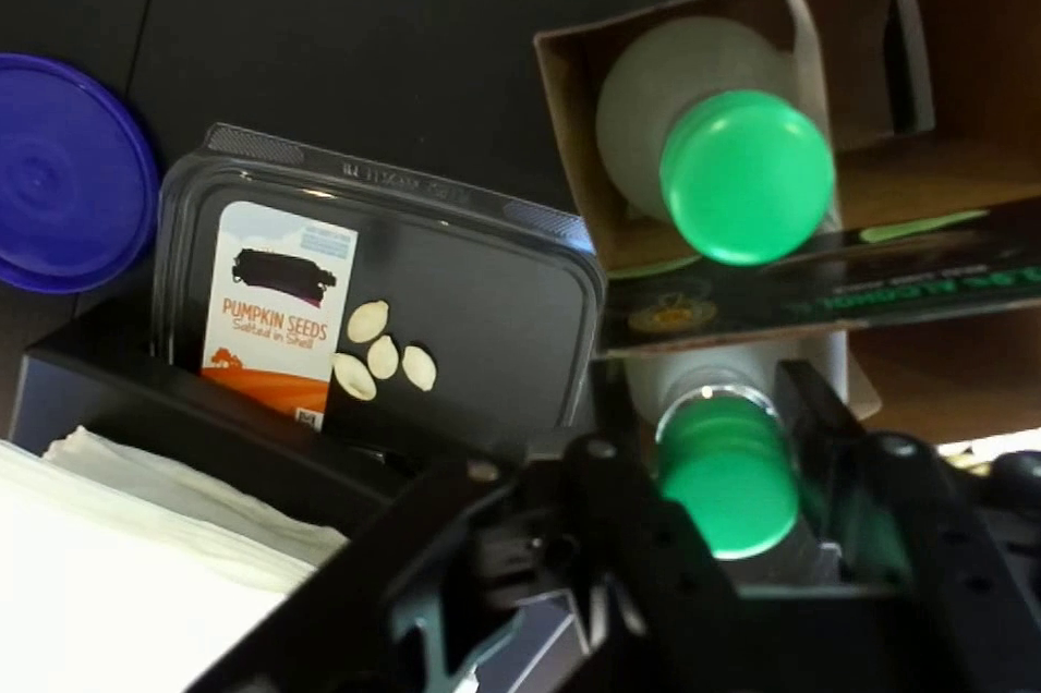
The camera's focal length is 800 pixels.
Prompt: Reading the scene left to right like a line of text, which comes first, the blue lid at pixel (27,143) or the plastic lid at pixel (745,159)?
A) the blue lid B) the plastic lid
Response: A

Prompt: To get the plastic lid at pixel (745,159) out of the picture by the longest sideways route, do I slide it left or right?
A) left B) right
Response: A

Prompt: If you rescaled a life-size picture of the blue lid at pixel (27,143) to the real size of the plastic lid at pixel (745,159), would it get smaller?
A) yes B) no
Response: A

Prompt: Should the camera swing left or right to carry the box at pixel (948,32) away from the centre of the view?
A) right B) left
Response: B

